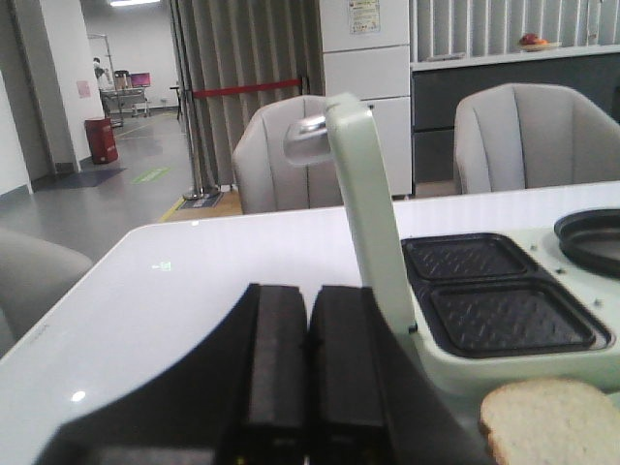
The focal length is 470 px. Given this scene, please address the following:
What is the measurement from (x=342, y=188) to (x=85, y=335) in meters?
0.402

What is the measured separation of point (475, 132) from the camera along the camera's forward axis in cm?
134.0

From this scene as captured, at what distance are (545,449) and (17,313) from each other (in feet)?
2.247

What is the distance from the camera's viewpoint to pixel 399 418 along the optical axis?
72mm

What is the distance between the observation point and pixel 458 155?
1300mm

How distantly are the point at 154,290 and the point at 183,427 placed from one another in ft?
2.100

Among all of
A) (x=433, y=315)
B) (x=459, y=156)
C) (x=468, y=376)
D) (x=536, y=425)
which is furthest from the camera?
(x=459, y=156)

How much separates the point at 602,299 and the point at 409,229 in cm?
39.3

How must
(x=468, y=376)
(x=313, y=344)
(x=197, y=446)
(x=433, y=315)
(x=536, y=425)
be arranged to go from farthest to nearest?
(x=433, y=315) → (x=468, y=376) → (x=536, y=425) → (x=313, y=344) → (x=197, y=446)

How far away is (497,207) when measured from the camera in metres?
0.861

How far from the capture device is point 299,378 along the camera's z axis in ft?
0.276

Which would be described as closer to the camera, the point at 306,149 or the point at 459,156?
the point at 306,149

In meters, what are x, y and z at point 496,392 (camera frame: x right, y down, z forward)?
(0.137, 0.134, 0.354)

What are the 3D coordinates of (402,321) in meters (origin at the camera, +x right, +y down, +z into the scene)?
(0.068, 0.081, 0.352)

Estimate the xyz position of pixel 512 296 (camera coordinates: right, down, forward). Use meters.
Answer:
(0.192, 0.082, 0.454)

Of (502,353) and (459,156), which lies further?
(459,156)

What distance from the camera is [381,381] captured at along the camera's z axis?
0.080 m

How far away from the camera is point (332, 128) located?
33.3 centimetres

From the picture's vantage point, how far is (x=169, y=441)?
6.2 cm

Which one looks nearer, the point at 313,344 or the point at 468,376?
the point at 313,344

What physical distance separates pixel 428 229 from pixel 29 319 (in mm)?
623

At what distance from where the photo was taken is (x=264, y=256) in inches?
29.42

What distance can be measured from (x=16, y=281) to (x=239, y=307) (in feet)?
2.375
